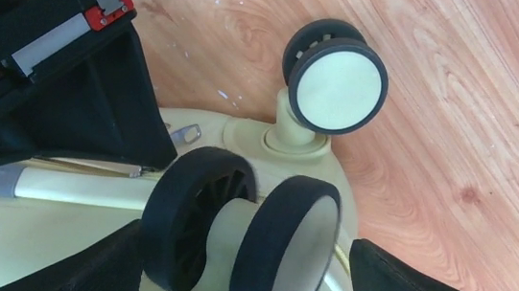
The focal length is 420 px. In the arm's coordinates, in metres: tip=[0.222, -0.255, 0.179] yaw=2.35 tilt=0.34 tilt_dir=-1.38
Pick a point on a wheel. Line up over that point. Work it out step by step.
Wheel: pixel (208, 178)
Spot straight below the gripper: (249, 238)
Error right in the picture: about -0.014 m
Error up in the picture: about 0.025 m
Picture right, in the arm's axes = (cos(yaw), sin(yaw)) = (cos(2.35), sin(2.35)) = (-0.703, 0.711)
Picture up, in the arm's axes = (-sin(yaw), cos(yaw)) = (-0.711, -0.703)
Move = error right * picture right + error up * picture up = -0.014 * (-0.703, 0.711) + 0.025 * (-0.711, -0.703) = (-0.008, -0.028) m
New position = tip + move = (0.222, -0.255) + (-0.008, -0.028) = (0.214, -0.283) m
Length of the move = sqrt((-0.008)^2 + (-0.028)^2) = 0.029 m
Lined up before the move (within 0.02 m)? 0.029 >= 0.02, so no
